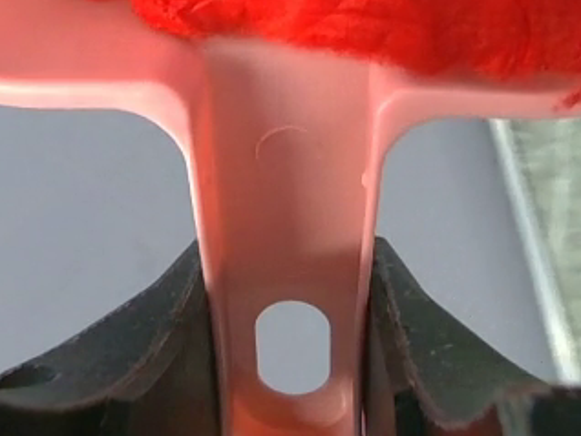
- the point at (430,245) depth value (centimeters): 45.3
- the point at (430,245)–the point at (455,8) distance (centimeters): 37.4
- the point at (424,84) / the point at (134,57) distance (centimeters): 3.9
